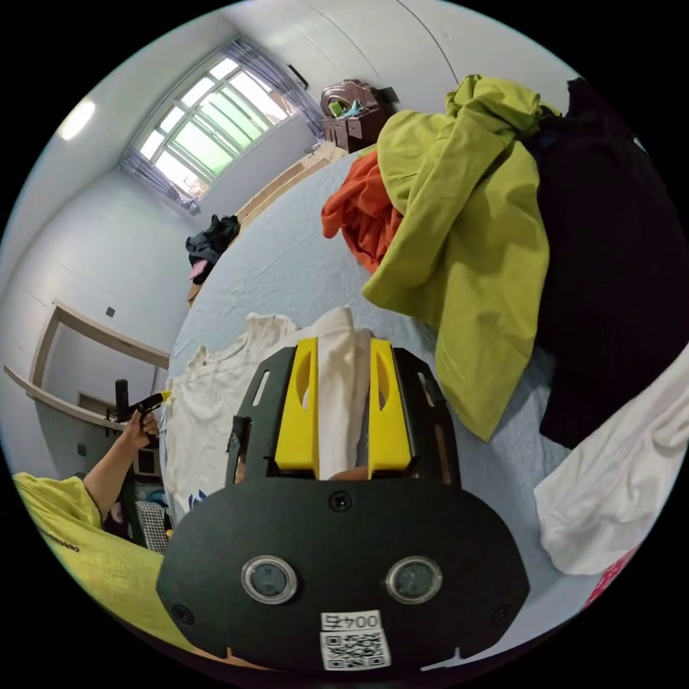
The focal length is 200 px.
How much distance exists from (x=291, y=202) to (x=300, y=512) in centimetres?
66.8

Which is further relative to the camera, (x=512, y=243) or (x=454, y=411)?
(x=454, y=411)

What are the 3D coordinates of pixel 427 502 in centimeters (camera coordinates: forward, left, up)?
(4.4, -2.2, -4.2)

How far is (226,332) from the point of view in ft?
1.29

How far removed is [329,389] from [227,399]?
0.746 ft

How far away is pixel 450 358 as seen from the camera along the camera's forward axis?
0.13m

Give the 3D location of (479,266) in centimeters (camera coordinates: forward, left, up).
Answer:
(11.1, -9.0, 5.7)

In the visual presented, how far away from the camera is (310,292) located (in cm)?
28.8

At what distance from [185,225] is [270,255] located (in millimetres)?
2911

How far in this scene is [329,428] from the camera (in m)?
0.17

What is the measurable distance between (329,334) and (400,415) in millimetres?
131

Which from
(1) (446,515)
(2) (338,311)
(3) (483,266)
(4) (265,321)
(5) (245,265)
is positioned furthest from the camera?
(5) (245,265)

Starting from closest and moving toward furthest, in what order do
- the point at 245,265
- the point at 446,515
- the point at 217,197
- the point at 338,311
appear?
the point at 446,515 → the point at 338,311 → the point at 245,265 → the point at 217,197

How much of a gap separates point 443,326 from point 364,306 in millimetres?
108

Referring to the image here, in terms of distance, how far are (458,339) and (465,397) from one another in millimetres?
41

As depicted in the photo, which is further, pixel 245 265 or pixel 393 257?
pixel 245 265

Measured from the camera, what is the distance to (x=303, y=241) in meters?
0.35

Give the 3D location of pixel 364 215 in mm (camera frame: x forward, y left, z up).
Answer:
(213, -21, 164)

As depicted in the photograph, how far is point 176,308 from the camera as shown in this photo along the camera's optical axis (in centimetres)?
182.3

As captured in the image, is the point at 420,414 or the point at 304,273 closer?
the point at 420,414

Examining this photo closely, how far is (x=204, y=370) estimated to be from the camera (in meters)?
0.38

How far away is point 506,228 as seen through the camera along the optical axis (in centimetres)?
8.5

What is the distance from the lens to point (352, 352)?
0.607 feet
